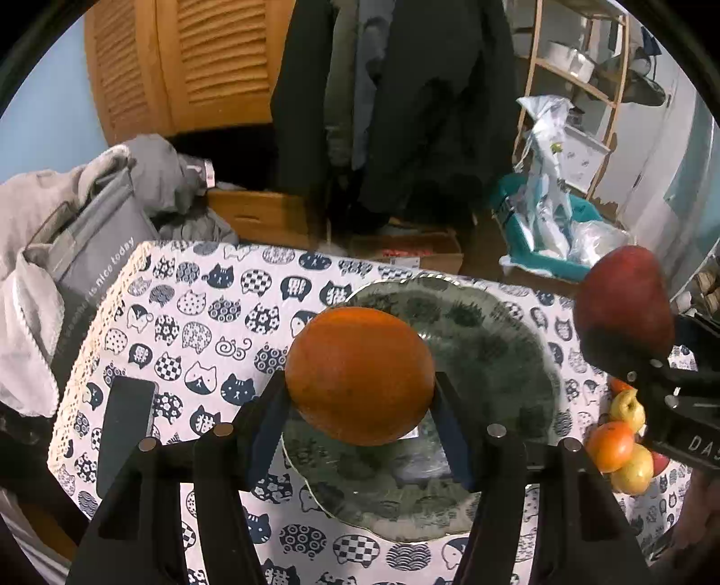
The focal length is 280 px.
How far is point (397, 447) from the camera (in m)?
0.235
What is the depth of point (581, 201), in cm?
54.3
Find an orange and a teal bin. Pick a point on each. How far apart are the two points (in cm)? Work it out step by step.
Orange: pixel (358, 370), depth ≈ 9.0 cm
Teal bin: pixel (583, 210), depth ≈ 55.2 cm
Gap across the image ≈ 69.8 cm
Depth gap = 55.2 − 9.0 = 46.2 cm
Total distance = √(gap across the image² + depth gap²) = √(69.8² + 46.2²) = 83.7 cm
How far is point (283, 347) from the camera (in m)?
0.290
